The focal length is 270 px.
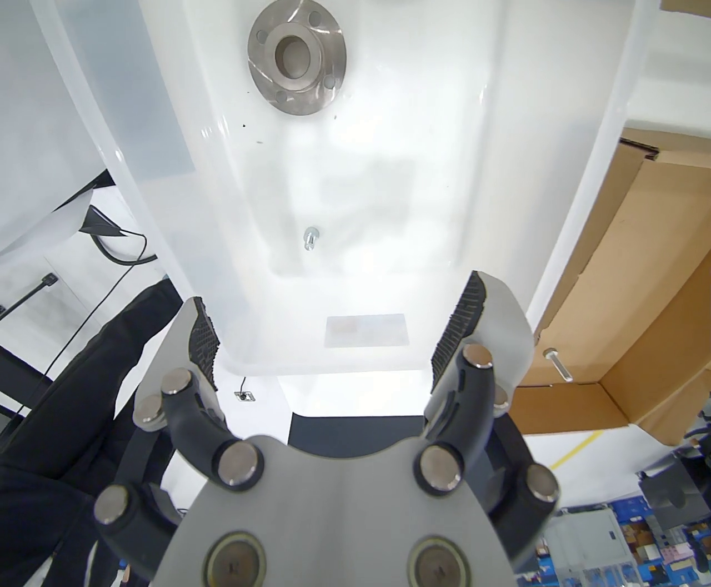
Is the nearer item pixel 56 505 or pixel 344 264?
pixel 344 264

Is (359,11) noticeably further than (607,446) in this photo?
No

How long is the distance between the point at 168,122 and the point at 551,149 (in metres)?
0.261

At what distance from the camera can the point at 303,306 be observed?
11.10 inches

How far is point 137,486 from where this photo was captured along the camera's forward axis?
0.066m

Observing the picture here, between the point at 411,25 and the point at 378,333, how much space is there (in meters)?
0.189

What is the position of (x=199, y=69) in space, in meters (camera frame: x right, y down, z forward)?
(-0.083, -0.131, 0.153)

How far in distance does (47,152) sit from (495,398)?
0.310 m

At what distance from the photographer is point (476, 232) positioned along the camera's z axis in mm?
216

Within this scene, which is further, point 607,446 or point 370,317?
point 607,446

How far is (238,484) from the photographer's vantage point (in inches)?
2.09

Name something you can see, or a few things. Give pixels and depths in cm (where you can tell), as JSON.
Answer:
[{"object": "clear tray", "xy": [389, 139]}, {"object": "small bolt", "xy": [310, 239], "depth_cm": 21.9}]

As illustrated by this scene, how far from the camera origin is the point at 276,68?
0.437 ft

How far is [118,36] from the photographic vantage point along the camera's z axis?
10.1cm

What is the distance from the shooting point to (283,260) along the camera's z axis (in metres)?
0.242

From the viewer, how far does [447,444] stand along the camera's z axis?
62 mm

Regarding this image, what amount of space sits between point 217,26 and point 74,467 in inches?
33.09

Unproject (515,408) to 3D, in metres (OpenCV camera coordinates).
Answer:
(0.226, 0.155, 0.328)
